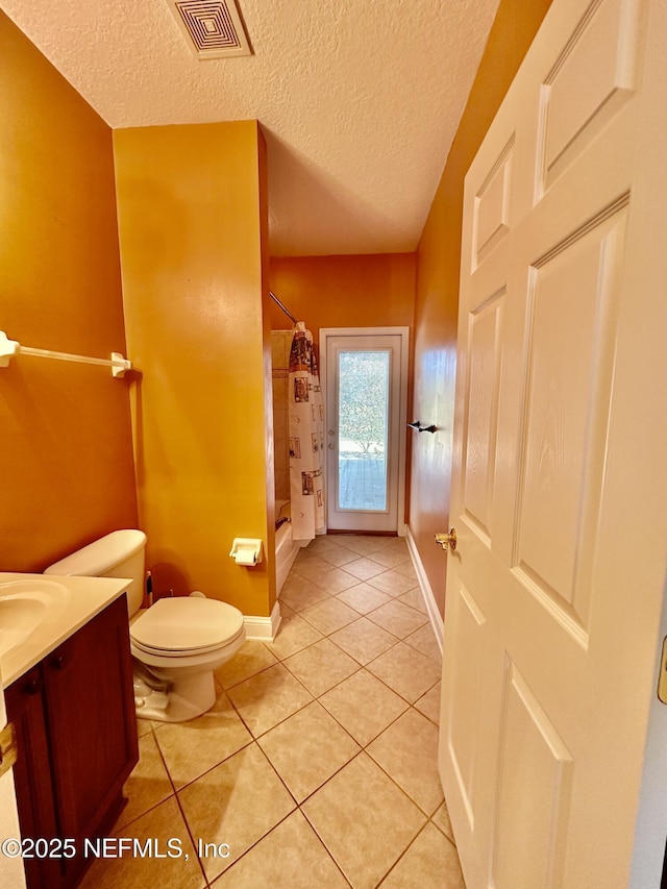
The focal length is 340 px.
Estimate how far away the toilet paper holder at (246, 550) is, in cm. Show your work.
Opposite edges: (229, 552), (262, 552)
Physical span ≈ 18.0 cm
Span in pixels = 262 − 229 = 33 px
Depth = focal length × physical span / span in pixels = 340 × 18.0 / 33 = 185.5 cm
